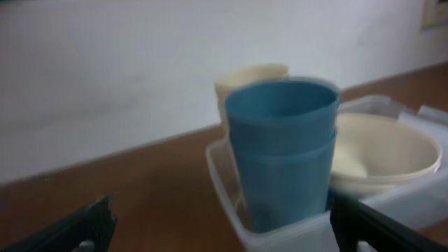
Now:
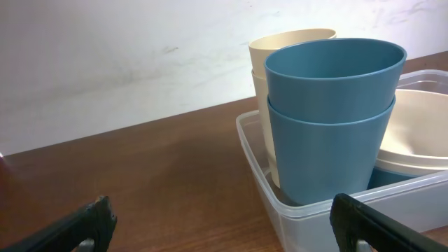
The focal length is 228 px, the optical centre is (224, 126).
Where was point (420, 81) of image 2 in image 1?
[369, 105]
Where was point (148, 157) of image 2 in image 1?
[121, 188]
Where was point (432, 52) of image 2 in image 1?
[380, 76]
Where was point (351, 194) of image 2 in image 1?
[310, 218]
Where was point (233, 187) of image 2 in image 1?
[207, 216]
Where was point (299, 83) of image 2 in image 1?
[253, 125]
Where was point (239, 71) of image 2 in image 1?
[210, 97]
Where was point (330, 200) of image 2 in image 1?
[291, 224]
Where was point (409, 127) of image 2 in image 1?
[362, 148]
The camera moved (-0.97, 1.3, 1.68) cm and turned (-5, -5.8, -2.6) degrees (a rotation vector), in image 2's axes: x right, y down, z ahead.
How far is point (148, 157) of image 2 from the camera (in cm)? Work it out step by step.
Same point in image 1: (121, 188)
Lens distortion: small
With the camera's turn undone = (121, 188) rotated by (5, 5.8, 2.6) degrees = (147, 161)
Disparity in y = 161 − 157 = 4 px, too small to triangulate
Estimated depth ≈ 46.4 cm
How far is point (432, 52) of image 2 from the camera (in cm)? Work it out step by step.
Same point in image 1: (380, 76)
Lens distortion: small
With the camera's turn undone = (380, 76) rotated by (5, 5.8, 2.6) degrees = (424, 58)
Disparity in x = 424 − 432 = -8 px, too small to triangulate
Estimated depth ≈ 66.3 cm
